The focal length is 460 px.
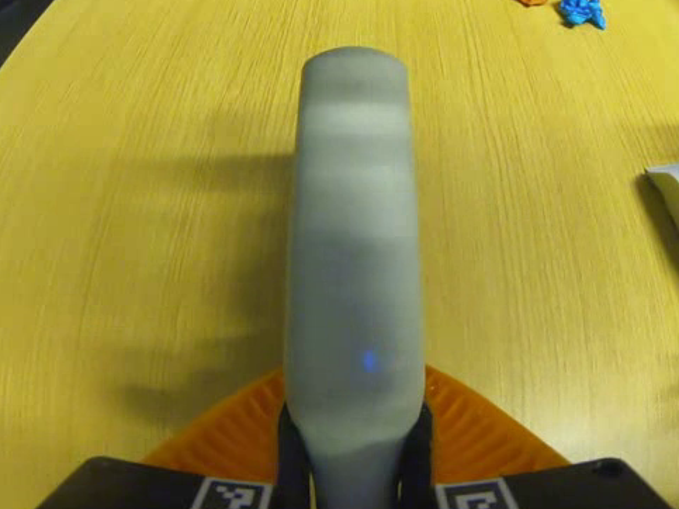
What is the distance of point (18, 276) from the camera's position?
9.09 inches

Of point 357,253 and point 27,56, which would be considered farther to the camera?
point 27,56

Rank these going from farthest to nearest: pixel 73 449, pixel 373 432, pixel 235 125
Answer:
pixel 235 125, pixel 73 449, pixel 373 432

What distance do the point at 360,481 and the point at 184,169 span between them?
220 mm

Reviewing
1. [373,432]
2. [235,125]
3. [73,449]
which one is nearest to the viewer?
[373,432]

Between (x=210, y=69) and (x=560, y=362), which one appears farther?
(x=210, y=69)

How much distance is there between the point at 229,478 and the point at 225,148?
0.728 feet

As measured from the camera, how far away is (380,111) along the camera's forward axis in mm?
135

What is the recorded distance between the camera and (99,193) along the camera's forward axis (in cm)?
25.2

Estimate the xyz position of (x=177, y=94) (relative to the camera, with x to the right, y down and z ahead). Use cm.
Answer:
(-11.5, -12.2, 28.1)

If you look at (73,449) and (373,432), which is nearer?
(373,432)

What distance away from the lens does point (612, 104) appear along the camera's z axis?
0.874 feet

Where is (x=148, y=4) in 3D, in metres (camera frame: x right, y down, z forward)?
(-0.183, -0.253, 0.329)

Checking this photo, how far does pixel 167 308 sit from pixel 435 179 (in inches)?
6.64

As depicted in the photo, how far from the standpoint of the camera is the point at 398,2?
31.3 centimetres

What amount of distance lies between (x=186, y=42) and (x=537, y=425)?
375 millimetres

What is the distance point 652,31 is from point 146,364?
1.643 ft

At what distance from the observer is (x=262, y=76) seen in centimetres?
28.5

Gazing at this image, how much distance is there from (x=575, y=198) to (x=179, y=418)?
25.7cm

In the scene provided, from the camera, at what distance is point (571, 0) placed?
294 millimetres

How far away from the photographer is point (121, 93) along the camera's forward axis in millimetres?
284

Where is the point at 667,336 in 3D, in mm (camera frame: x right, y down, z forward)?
(182, 64, 204)

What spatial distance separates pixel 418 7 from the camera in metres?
0.309
